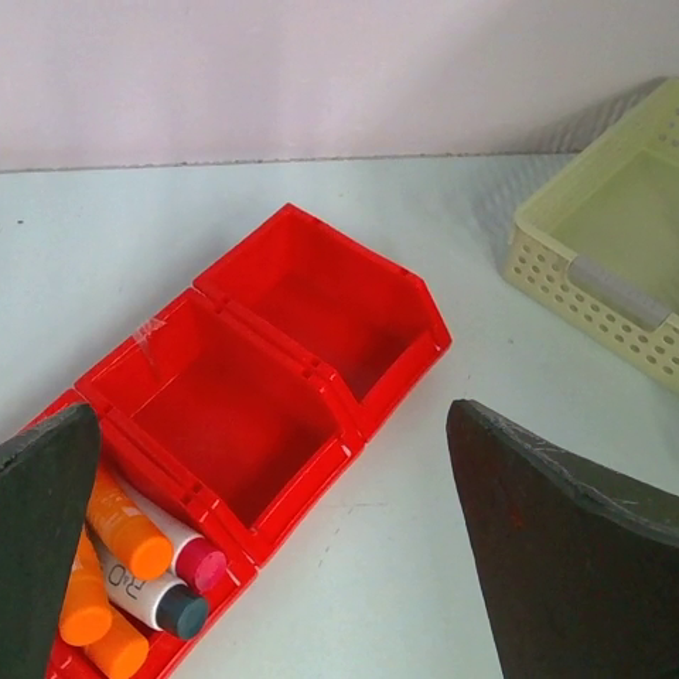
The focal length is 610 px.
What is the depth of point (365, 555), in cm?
44.3
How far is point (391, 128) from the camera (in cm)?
66.8
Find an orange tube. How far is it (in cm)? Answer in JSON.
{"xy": [133, 538], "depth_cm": 36.2}
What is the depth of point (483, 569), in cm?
12.5
